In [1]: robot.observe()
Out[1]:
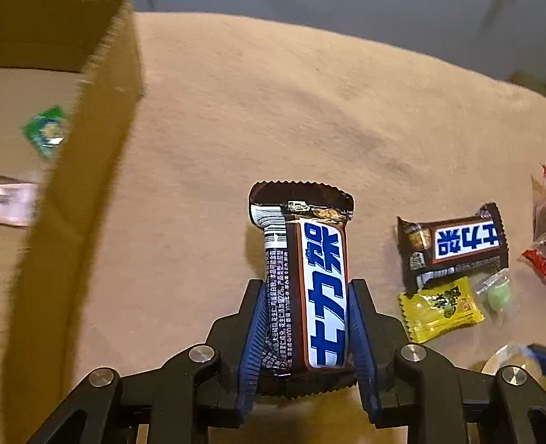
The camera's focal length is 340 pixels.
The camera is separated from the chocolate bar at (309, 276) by 11 cm.
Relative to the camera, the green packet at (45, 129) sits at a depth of 15 cm.
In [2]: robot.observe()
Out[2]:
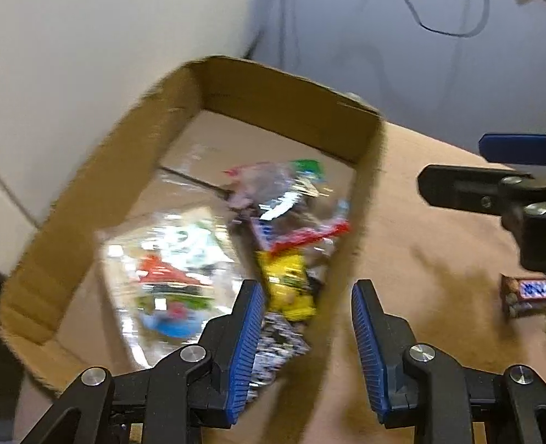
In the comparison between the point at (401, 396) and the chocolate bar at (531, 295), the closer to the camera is the point at (401, 396).
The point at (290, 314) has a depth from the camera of 20 cm.
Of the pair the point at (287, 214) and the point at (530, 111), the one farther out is the point at (530, 111).
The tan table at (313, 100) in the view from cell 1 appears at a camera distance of 20 cm.
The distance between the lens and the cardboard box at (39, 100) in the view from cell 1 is 17 cm.
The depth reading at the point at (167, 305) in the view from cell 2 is 17 cm.
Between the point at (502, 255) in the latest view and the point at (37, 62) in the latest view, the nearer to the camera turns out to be the point at (37, 62) in the latest view.
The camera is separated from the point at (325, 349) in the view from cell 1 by 11 cm.
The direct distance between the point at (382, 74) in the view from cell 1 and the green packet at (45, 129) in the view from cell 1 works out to 22 cm.
